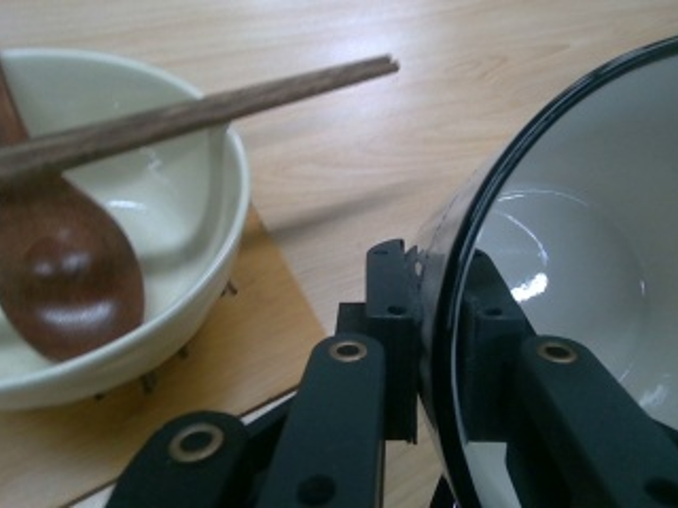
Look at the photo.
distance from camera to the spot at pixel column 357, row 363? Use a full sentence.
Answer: The estimated depth of the spot at pixel column 357, row 363 from the camera is 7.0 centimetres.
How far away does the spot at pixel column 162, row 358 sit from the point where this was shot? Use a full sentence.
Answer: In camera coordinates, the spot at pixel column 162, row 358 has a depth of 14.2 centimetres.
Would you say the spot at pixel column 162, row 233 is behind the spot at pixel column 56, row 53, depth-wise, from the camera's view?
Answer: Yes.
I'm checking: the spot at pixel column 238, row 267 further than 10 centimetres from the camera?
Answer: Yes.
